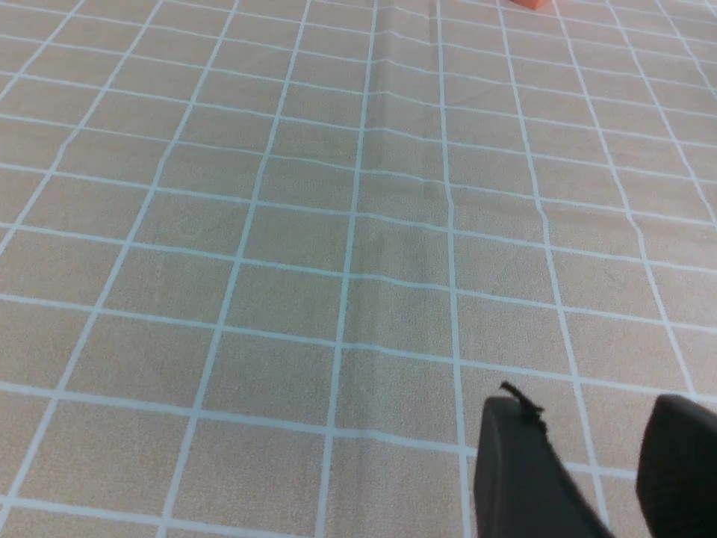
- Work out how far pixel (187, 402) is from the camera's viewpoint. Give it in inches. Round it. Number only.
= 9
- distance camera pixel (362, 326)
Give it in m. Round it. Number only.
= 0.27
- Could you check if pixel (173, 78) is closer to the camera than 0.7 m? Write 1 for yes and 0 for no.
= 1
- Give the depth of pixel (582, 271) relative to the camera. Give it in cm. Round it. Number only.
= 32
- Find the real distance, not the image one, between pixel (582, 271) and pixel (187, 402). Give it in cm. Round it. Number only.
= 19
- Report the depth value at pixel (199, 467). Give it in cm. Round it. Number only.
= 22
